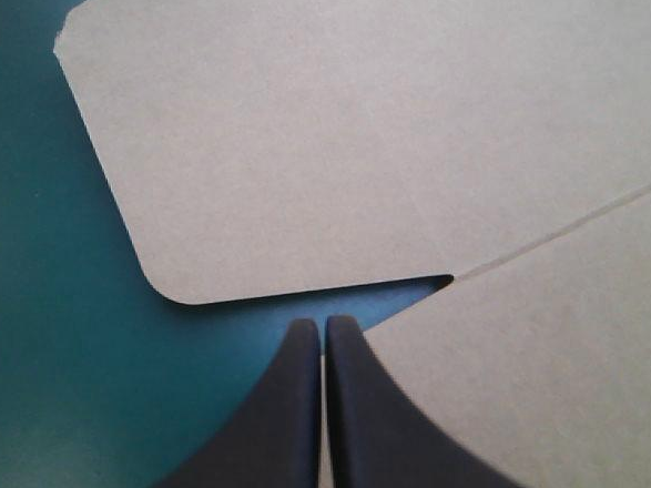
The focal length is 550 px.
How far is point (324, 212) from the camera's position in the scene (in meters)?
0.209

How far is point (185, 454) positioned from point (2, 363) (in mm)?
71

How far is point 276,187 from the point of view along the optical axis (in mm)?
211

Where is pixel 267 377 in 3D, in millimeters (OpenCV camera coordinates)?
(-10, 22, 92)

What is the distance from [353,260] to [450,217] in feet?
0.134

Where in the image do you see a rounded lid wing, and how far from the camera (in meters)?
(333, 143), 0.216 meters

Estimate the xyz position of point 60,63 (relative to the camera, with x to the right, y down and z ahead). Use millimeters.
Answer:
(-108, -73, 220)

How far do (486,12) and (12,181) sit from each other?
0.669 feet

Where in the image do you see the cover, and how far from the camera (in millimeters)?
(266, 153), 214 millimeters

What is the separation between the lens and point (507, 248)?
0.209 meters

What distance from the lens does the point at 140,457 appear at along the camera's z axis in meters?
0.189

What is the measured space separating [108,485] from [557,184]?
194 mm

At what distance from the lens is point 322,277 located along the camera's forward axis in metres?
0.204

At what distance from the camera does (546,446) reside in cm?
19.3

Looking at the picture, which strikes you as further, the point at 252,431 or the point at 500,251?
the point at 500,251

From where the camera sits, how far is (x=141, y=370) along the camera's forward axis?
0.195m

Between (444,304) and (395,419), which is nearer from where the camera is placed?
(395,419)

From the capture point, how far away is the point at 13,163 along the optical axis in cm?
21.0
